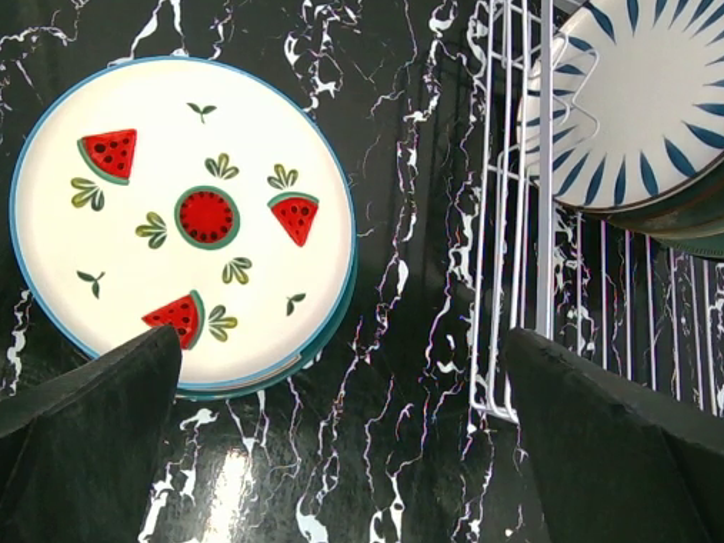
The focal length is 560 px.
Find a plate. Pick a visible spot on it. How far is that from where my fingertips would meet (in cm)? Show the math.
Where the fingertips would meet: pixel (346, 343), depth: about 14.9 cm
Plate: pixel (182, 200), depth: about 34.7 cm
Forward = object depth - fingertip depth = 34.7 - 14.9 = 19.8 cm
Right of the fingertips: about -10.5 cm
Down from the fingertips: about -6.3 cm
Straight-line distance = sqrt(forward^2 + right^2 + down^2) = sqrt(19.8^2 + (-10.5)^2 + (-6.3)^2) = 23.3 cm
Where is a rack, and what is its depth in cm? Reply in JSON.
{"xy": [520, 22], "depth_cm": 54.1}
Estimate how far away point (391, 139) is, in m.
0.452
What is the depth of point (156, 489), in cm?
32.9
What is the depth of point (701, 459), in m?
0.069
